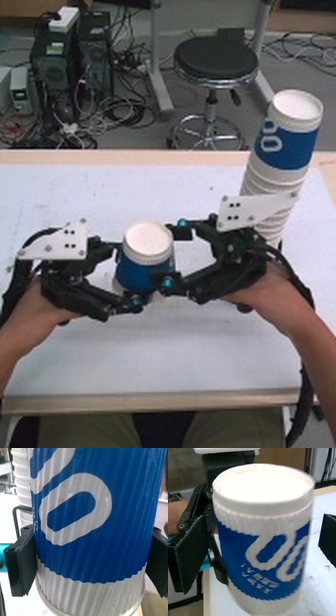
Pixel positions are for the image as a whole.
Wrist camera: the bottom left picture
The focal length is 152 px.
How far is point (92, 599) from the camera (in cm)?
7.3
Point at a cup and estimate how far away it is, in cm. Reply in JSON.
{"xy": [91, 518], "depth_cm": 6.0}
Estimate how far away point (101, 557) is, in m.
0.066
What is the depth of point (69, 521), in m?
0.063
